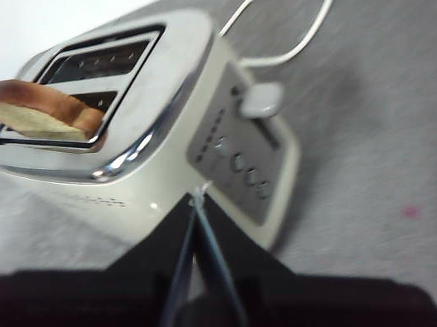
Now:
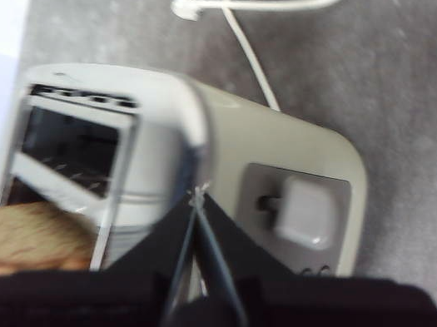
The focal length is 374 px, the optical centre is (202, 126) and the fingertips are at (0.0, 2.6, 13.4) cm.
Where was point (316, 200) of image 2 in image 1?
[269, 89]
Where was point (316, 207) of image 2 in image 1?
[269, 93]
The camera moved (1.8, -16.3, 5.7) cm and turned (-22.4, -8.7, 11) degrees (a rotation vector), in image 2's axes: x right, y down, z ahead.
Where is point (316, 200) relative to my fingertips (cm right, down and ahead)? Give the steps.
Match in image 1: (269, 89)
Lens distortion: small
With the camera's turn undone = (269, 89) rotated by (22.4, 8.7, -11) degrees = (318, -99)
Parallax in y = -99 - 200 = -299 px
Pixels from centre = -99 - 126 = -225 px
Depth = (focal length * move down - pixels from centre * move ahead) / parallax = (374 * (-16.3) - (-225) * 5.7) / (-299) = (-6096.2 - (-1282.5)) / (-299) = -4813.7 / (-299) = 16.1 cm
Right of the camera = (x - centre x) * depth / focal length = (316 - 202) * 16.1 / 374 = 4.9 cm
Down from the camera = (y - centre y) * depth / focal length = (200 - 126) * 16.1 / 374 = 3.2 cm
From the fingertips = (right, down, depth) - fingertips = (4.9, 3.2, 16.1) - (0.0, 2.6, 13.4) = (4.9, 0.6, 2.7) cm
Between the fingers? no
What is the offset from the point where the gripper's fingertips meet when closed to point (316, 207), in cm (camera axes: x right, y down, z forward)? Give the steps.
Match in image 1: (269, 93)
Lens distortion: small
With the camera's turn undone = (269, 93) rotated by (22.4, 8.7, -11) degrees = (319, -94)
Parallax in y = -94 - 207 = -301 px
Pixels from centre = -94 - 126 = -220 px
Depth = (focal length * move down - pixels from centre * move ahead) / parallax = (374 * (-16.3) - (-220) * 5.7) / (-301) = (-6096.2 - (-1254)) / (-301) = -4842.2 / (-301) = 16.1 cm
Right of the camera = (x - centre x) * depth / focal length = (316 - 202) * 16.1 / 374 = 4.9 cm
Down from the camera = (y - centre y) * depth / focal length = (207 - 126) * 16.1 / 374 = 3.5 cm
From the fingertips = (right, down, depth) - fingertips = (4.9, 3.5, 16.1) - (0.0, 2.6, 13.4) = (4.9, 0.9, 2.7) cm
Between the fingers? no
